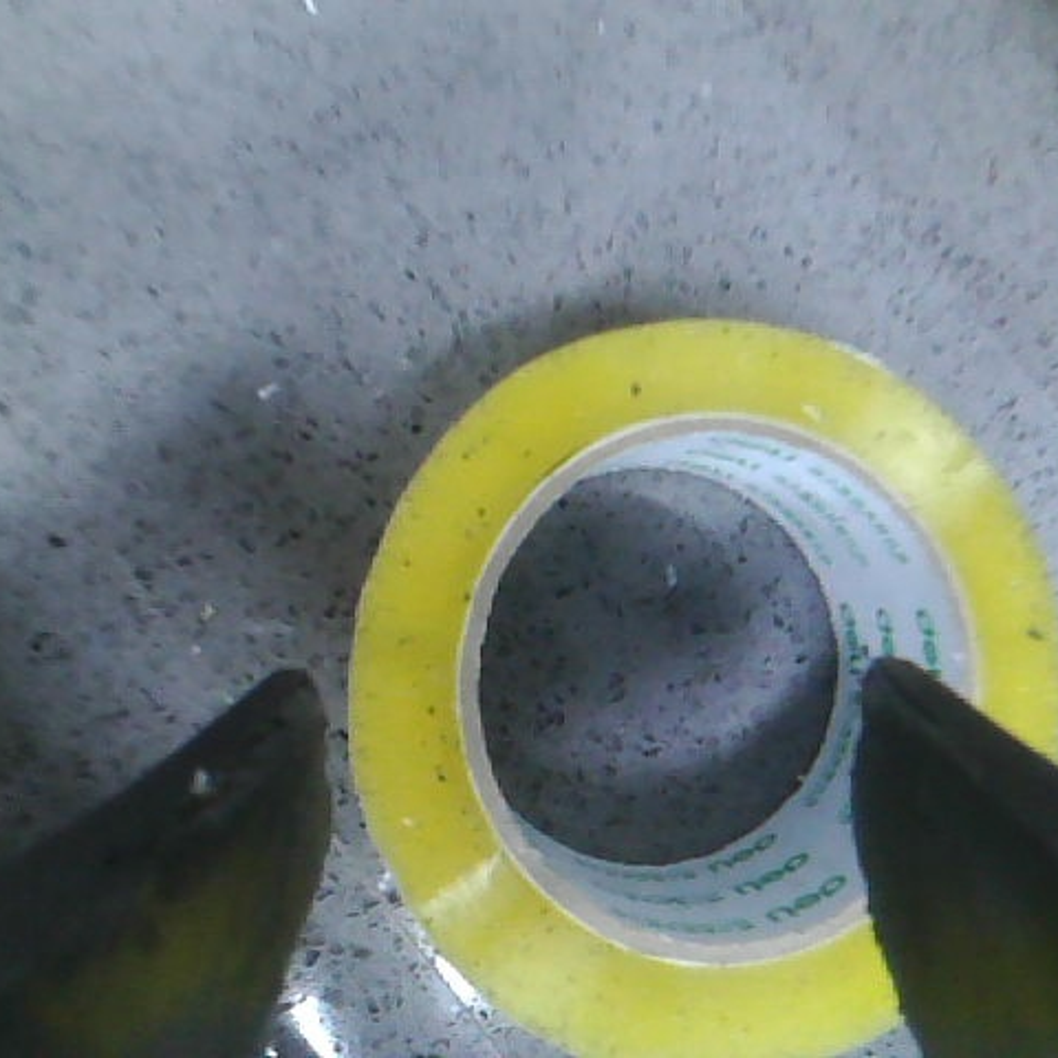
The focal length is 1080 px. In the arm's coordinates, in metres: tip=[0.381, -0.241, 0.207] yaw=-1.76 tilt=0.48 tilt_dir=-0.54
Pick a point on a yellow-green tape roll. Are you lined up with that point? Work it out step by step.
Yellow-green tape roll: at (737, 953)
Spot straight below the gripper: (492, 702)
Error right in the picture ≈ 0.031 m
Error up in the picture ≈ -0.031 m
Picture right, in the arm's axes = (cos(yaw), sin(yaw)) = (cos(-1.76), sin(-1.76)) = (-0.188, -0.982)
Picture up, in the arm's axes = (-sin(yaw), cos(yaw)) = (0.982, -0.188)
Move = error right · picture right + error up · picture up = 0.031 · (-0.188, -0.982) + (-0.031) · (0.982, -0.188) = (-0.036, -0.025) m
Target = tip + move = (0.381, -0.241) + (-0.036, -0.025) = (0.345, -0.266) m
Distance to move = √((-0.036)² + (-0.025)²) = 0.044 m
Lined up (within 0.02 m)? 0.044 ≥ 0.02, so no
